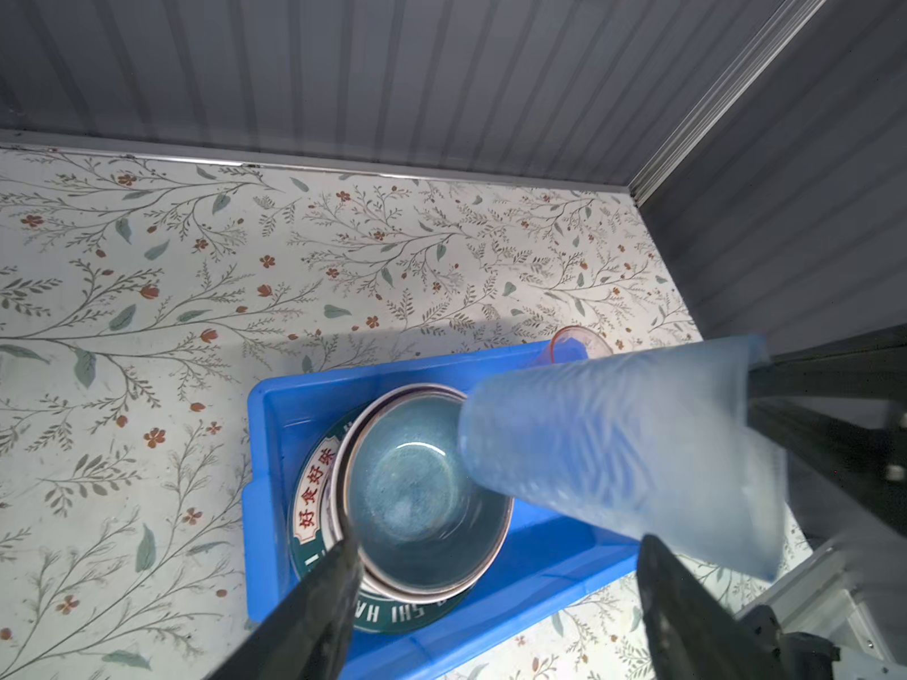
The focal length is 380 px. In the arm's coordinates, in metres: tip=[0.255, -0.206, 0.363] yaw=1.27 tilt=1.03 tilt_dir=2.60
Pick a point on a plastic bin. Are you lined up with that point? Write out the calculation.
Plastic bin: pixel (560, 558)
Spot straight below the gripper: (378, 571)
Gap right in the image ≈ 0.228 m
Gap up in the image ≈ 0.013 m
Image right, in the arm's axes = (cos(yaw), sin(yaw)) = (cos(1.27), sin(1.27)) = (0.296, 0.955)
Image up, in the arm's axes = (-sin(yaw), cos(yaw)) = (-0.955, 0.296)
Move = gap right · image right + gap up · image up = 0.228 · (0.296, 0.955) + 0.013 · (-0.955, 0.296) = (0.055, 0.222) m
New position = tip + move = (0.255, -0.206) + (0.055, 0.222) = (0.310, 0.016) m
Distance to move = √(0.055² + 0.222²) = 0.229 m
Lined up (within 0.02 m)? 0.229 ≥ 0.02, so no
